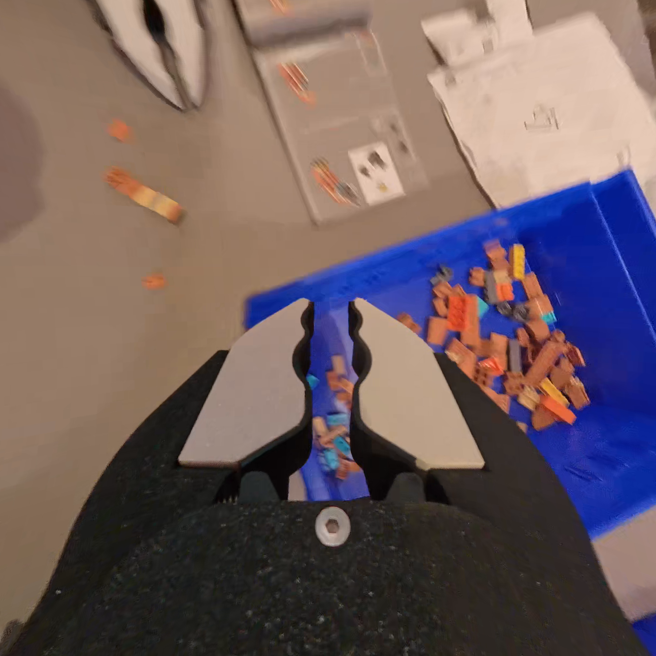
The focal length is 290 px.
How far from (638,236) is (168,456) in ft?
1.030

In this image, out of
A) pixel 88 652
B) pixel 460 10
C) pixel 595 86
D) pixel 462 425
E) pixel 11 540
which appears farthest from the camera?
pixel 460 10

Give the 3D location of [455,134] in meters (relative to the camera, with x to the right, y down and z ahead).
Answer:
(0.135, -0.205, 0.307)

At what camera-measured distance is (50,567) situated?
0.239 m

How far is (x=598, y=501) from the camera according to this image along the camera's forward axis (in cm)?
19.7

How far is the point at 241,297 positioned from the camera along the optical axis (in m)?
0.271

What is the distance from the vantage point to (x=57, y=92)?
0.266 m

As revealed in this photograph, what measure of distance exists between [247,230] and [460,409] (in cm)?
25.5

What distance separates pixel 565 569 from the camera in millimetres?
49

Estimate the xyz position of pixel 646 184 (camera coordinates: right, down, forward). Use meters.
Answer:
(0.352, -0.159, 0.318)

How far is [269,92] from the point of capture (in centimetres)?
27.8

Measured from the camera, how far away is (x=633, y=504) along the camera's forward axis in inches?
7.36

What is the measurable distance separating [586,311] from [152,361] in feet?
1.277

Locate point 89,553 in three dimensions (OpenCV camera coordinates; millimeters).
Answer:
(-40, 38, 50)

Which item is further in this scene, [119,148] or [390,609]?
[119,148]

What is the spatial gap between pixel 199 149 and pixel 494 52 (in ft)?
1.028

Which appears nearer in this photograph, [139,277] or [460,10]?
[139,277]

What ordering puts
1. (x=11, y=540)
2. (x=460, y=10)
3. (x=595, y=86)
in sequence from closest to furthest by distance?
(x=11, y=540) < (x=595, y=86) < (x=460, y=10)

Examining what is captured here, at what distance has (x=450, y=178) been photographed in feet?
0.993

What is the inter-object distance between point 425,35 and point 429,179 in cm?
16.3

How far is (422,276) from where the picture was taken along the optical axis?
28.8 centimetres

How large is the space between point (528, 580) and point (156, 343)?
0.928 ft

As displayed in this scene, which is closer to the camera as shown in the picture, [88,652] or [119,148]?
[88,652]
